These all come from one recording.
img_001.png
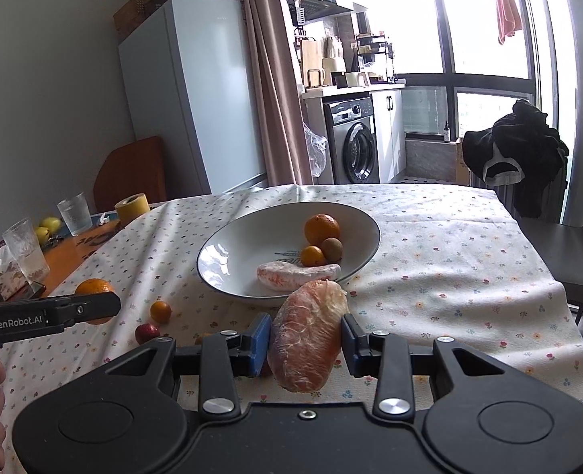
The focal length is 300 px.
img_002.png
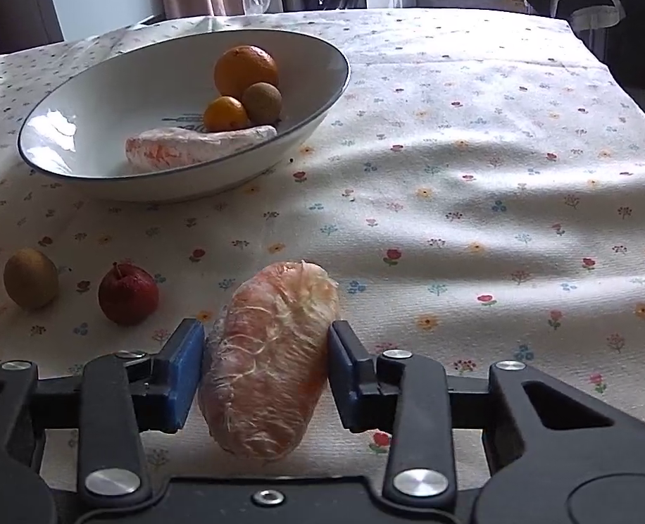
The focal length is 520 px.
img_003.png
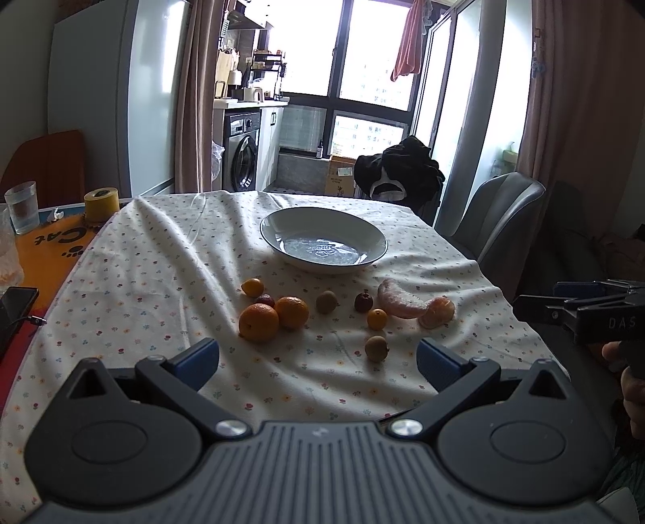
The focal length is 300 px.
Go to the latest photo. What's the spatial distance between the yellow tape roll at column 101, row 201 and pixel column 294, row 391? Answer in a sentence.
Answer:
The distance is about 0.541m.
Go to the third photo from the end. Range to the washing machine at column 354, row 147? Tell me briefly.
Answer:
Somewhere near 1.923m.
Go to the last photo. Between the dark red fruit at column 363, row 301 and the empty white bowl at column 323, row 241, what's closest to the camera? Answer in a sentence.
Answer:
It looks like the dark red fruit is nearer.
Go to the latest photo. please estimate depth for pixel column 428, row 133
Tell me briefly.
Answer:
2.031m from the camera.
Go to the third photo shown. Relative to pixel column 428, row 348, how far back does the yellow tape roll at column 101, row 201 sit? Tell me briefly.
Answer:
Around 0.367m, I think.
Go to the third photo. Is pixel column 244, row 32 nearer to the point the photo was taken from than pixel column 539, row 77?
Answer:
no
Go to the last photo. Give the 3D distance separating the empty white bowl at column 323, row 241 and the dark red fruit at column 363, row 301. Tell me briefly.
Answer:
About 0.180m, straight-line.
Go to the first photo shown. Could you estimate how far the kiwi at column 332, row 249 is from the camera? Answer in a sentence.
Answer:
The camera is 0.334m from the kiwi at column 332, row 249.
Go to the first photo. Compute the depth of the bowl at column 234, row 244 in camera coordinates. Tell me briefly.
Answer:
Looks like 0.389m.
